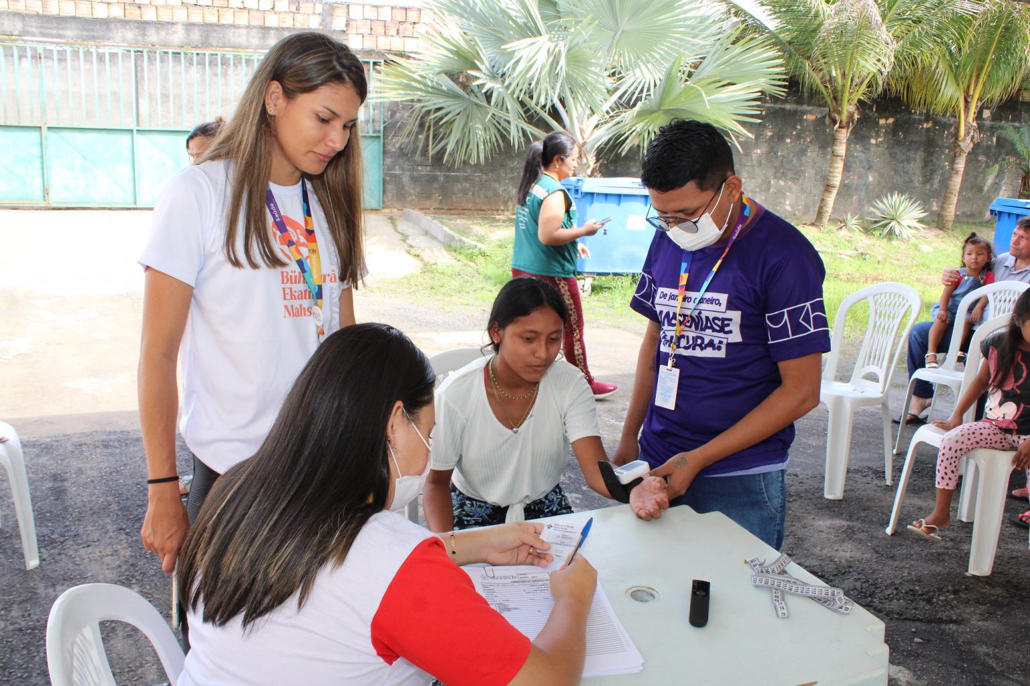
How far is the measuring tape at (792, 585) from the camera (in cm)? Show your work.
Opposite edges: (754, 558), (840, 613)
Real size ~ 21.3 cm
Apparent size = sqrt((840 - 754)**2 + (613 - 558)**2) = 102 px
Focal length ~ 800 px
Depth = focal length * real size / apparent size = 800 * 21.3 / 102 = 167.1 cm
